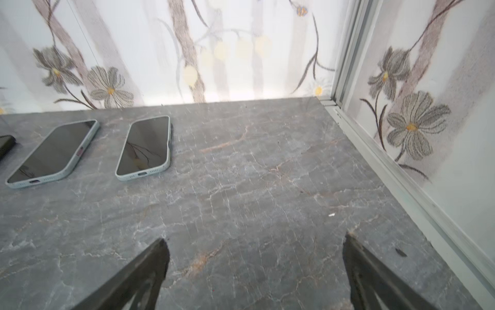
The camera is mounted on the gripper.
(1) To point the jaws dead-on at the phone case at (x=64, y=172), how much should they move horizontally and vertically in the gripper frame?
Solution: Left 28.0 cm and down 6.0 cm.
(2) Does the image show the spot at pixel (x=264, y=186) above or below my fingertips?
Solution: Above.
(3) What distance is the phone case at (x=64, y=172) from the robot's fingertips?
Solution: ~32.8 cm.
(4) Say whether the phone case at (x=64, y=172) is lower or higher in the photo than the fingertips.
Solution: Higher.
